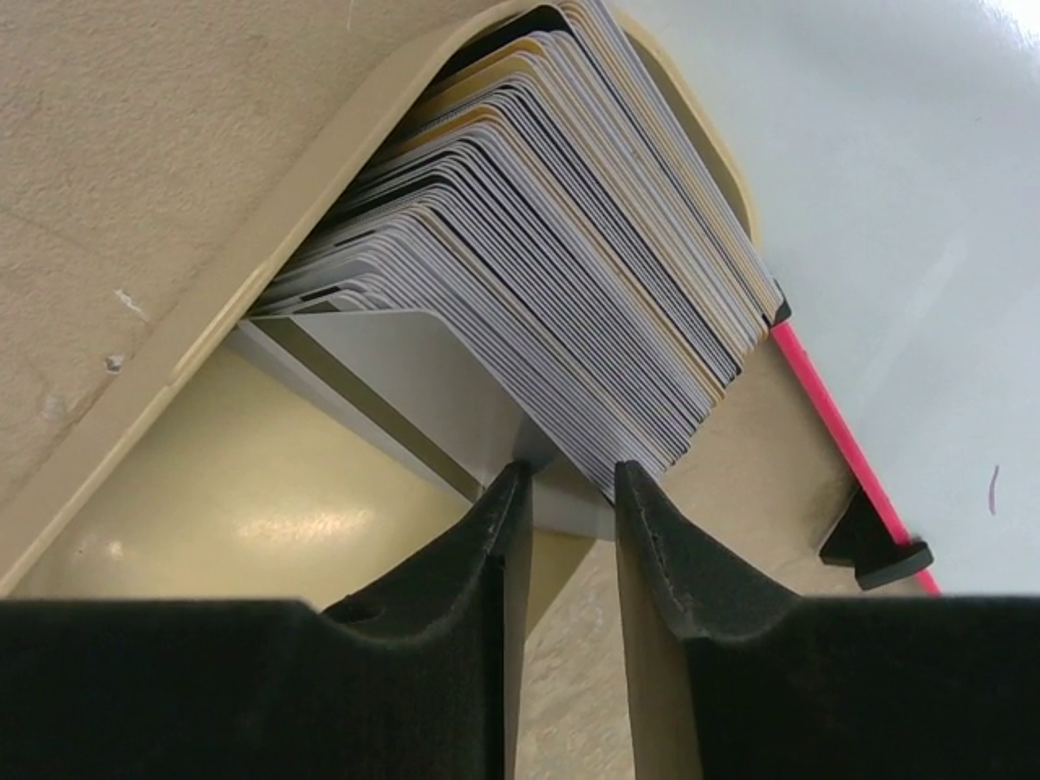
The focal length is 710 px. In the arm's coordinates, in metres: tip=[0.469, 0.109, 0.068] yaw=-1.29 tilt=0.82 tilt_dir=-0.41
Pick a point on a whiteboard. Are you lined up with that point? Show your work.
Whiteboard: at (995, 147)
Going straight down, the gripper lands at: (572, 473)
Offset right in the picture ≈ 0.113 m
Offset up in the picture ≈ 0.067 m
Picture right, in the arm's axes = (cos(yaw), sin(yaw)) = (cos(-1.29), sin(-1.29)) = (0.277, -0.961)
Picture up, in the arm's axes = (-sin(yaw), cos(yaw)) = (0.961, 0.277)
Move = offset right · picture right + offset up · picture up = 0.113 · (0.277, -0.961) + 0.067 · (0.961, 0.277) = (0.096, -0.090) m
Target = tip + move = (0.469, 0.109) + (0.096, -0.090) = (0.565, 0.019) m
Distance to move = √(0.096² + (-0.090)²) = 0.132 m
Lined up (within 0.02 m)? 0.132 ≥ 0.02, so no
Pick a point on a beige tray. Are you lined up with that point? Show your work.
Beige tray: at (186, 337)
Going straight down, the gripper lands at: (572, 473)
Offset right in the picture ≈ -0.066 m
Offset up in the picture ≈ 0.031 m
Picture right, in the arm's axes = (cos(yaw), sin(yaw)) = (cos(-1.29), sin(-1.29)) = (0.277, -0.961)
Picture up, in the arm's axes = (-sin(yaw), cos(yaw)) = (0.961, 0.277)
Move = offset right · picture right + offset up · picture up = -0.066 · (0.277, -0.961) + 0.031 · (0.961, 0.277) = (0.012, 0.072) m
Target = tip + move = (0.469, 0.109) + (0.012, 0.072) = (0.481, 0.181) m
Distance to move = √(0.012² + 0.072²) = 0.073 m
Lined up (within 0.02 m)? 0.073 ≥ 0.02, so no
